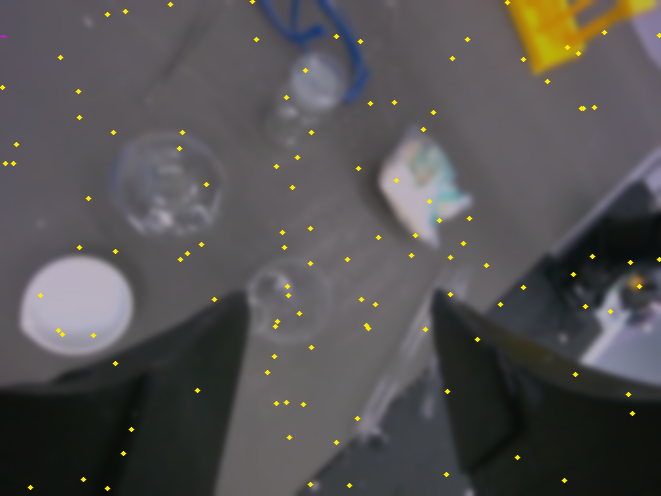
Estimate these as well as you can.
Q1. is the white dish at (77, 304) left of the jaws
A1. Yep.

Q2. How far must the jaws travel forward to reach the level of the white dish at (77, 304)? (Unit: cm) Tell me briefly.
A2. Looks like 7cm.

